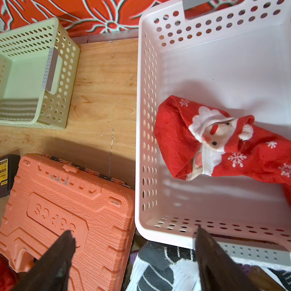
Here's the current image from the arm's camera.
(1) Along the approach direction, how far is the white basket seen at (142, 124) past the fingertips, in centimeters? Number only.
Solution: 15.7
